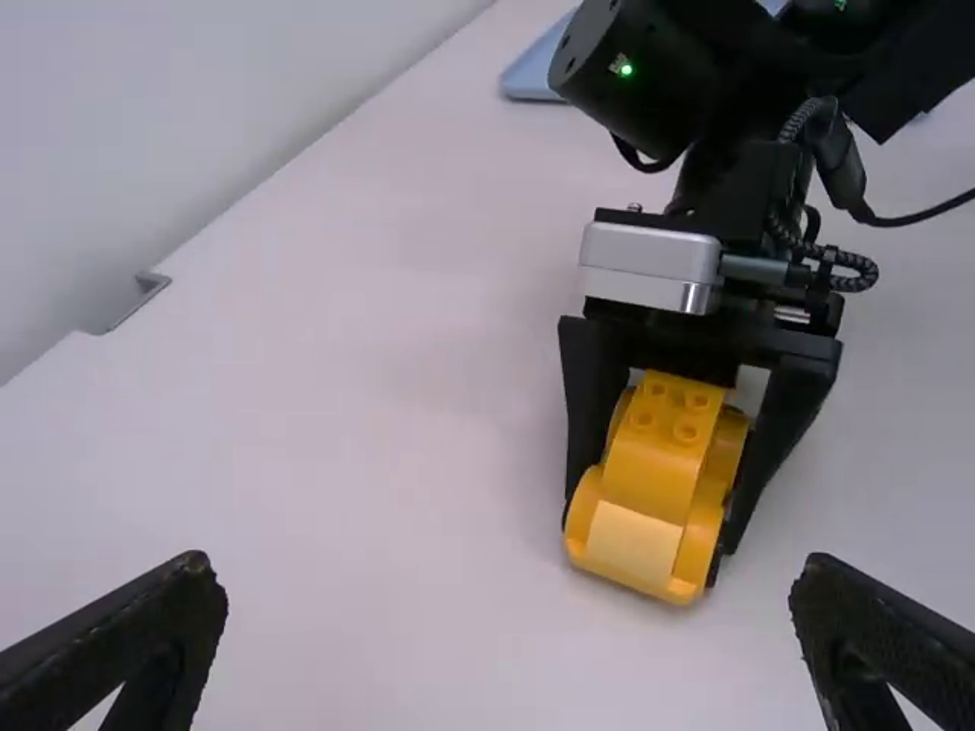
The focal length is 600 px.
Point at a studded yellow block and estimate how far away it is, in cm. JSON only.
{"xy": [645, 518], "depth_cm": 21.5}
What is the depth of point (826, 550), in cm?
23.6
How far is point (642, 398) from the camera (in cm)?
22.4
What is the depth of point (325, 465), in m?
0.297
